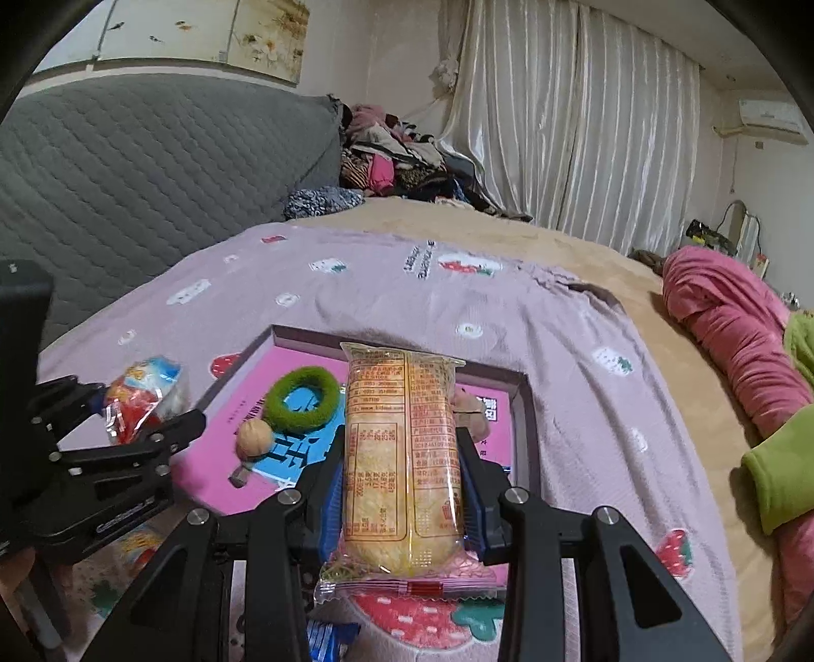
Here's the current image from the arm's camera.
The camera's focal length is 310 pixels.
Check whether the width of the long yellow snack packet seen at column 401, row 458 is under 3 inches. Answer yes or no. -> Yes.
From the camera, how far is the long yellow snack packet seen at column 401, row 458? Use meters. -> Approximately 0.09 meters.
